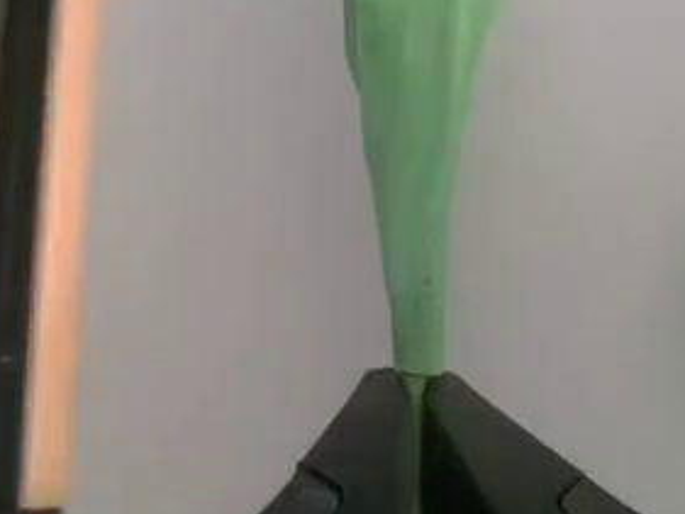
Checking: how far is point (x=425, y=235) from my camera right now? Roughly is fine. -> I'd estimate 4 inches.
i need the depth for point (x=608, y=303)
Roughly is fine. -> Roughly 7 inches.
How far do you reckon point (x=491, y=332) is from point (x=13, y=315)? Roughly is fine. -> Just about 5 inches.
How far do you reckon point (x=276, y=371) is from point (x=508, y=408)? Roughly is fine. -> 2 inches
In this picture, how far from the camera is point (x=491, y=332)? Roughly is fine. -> Roughly 7 inches.
